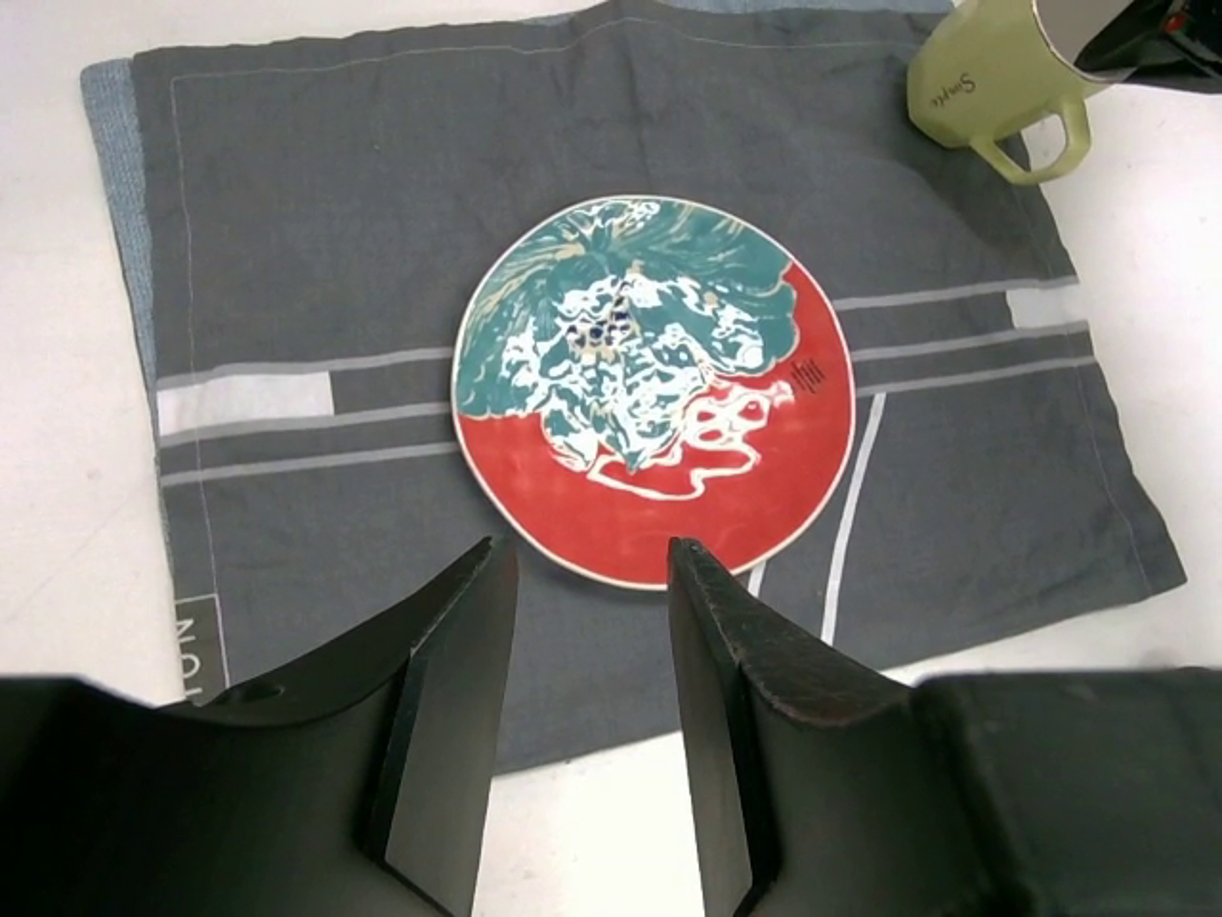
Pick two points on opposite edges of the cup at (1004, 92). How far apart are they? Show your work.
Actual span ≈ 10.2 cm
Opposite edges: (907, 92), (1095, 92)
Apparent span = 1095 - 907 = 188 px
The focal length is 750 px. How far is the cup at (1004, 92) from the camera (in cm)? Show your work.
Distance = focal length * actual span / apparent span = 750 * 10.2 / 188 = 40.7 cm
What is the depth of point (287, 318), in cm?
39.0
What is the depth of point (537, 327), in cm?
40.4
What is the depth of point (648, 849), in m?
0.38
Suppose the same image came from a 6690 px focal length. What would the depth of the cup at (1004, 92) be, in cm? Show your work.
Distance = focal length * actual span / apparent span = 6690 * 10.2 / 188 = 363.0 cm
